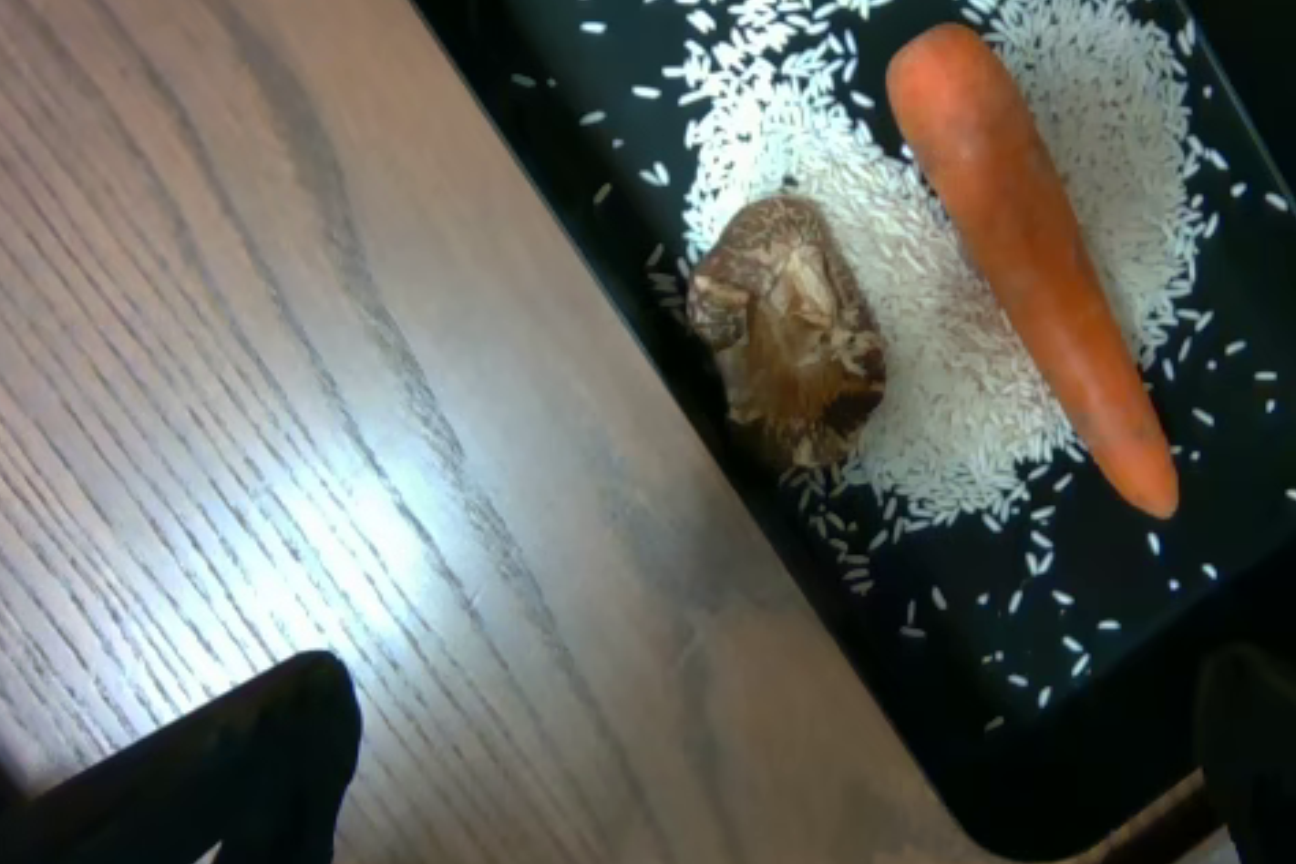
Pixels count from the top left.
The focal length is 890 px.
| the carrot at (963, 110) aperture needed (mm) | 24 |
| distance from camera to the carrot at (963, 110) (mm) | 208 |
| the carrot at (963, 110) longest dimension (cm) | 14 |
